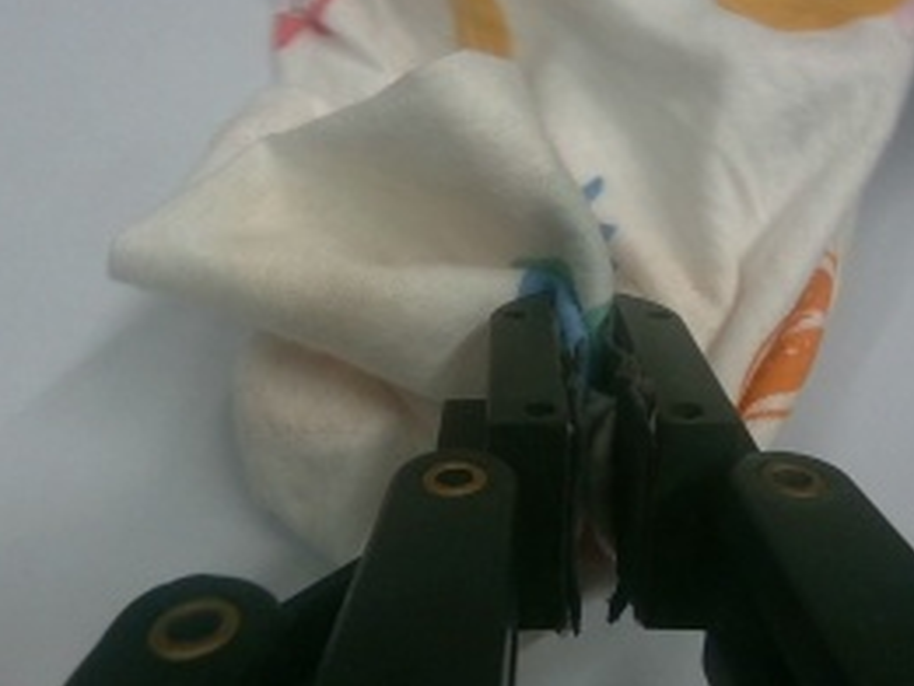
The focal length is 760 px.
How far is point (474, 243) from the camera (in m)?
0.113
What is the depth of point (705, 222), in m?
0.123
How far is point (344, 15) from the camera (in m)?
0.161
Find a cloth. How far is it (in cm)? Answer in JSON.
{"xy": [576, 117], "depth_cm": 14.1}
